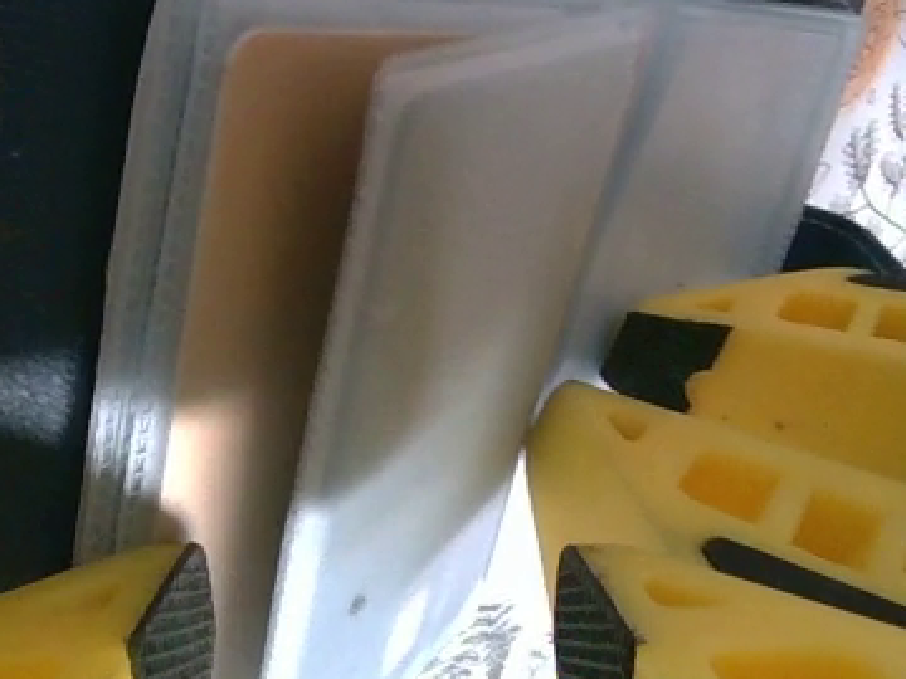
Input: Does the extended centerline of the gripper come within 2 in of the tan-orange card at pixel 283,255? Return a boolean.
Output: True
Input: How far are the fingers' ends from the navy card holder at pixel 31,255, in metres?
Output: 0.047 m
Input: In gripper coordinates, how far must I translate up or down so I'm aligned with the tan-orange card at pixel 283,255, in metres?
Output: 0.032 m up
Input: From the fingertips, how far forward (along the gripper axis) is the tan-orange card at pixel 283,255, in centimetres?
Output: 0.7 cm
